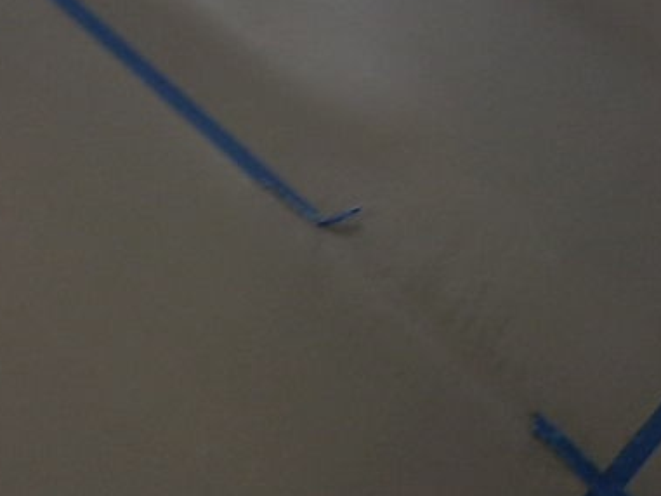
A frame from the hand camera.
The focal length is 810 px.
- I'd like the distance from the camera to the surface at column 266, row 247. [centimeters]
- approx. 35.2 cm
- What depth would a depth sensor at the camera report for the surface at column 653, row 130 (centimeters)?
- approx. 37.7 cm
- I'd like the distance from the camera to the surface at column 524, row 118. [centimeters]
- approx. 37.8 cm
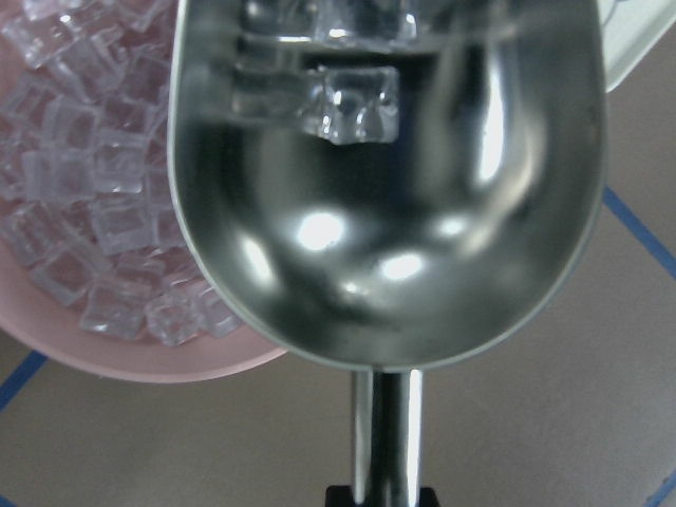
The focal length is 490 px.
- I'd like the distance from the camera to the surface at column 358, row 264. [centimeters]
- approx. 12.8 cm
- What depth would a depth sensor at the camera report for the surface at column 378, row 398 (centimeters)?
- approx. 12.1 cm
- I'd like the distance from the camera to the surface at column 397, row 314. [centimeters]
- approx. 12.3 cm
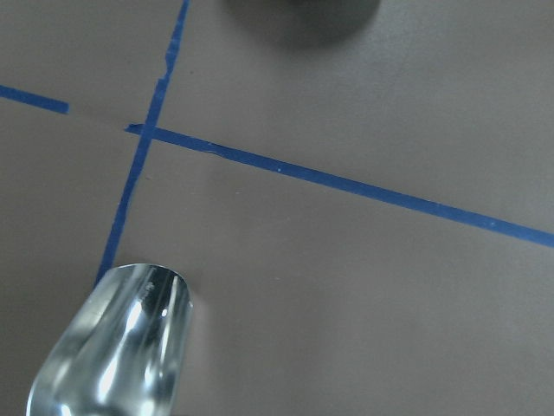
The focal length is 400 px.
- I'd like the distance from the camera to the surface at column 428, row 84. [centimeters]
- approx. 32.4 cm
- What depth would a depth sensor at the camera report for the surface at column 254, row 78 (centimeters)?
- approx. 33.3 cm
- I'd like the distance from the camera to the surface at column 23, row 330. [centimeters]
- approx. 32.8 cm
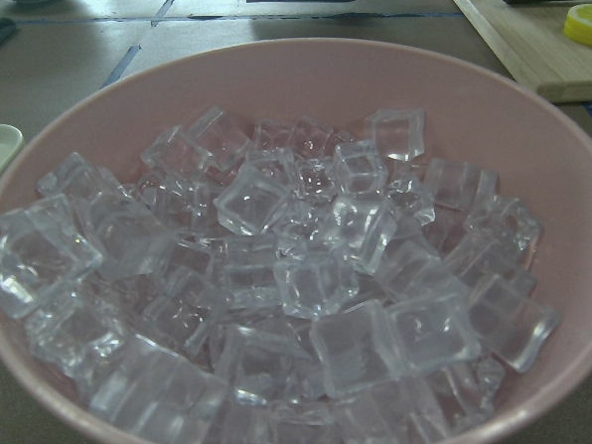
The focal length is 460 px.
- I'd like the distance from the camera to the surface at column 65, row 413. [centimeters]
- approx. 9.5 cm
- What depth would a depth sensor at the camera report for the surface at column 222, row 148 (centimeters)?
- approx. 23.0 cm
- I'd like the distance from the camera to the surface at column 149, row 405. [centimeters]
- approx. 11.5 cm
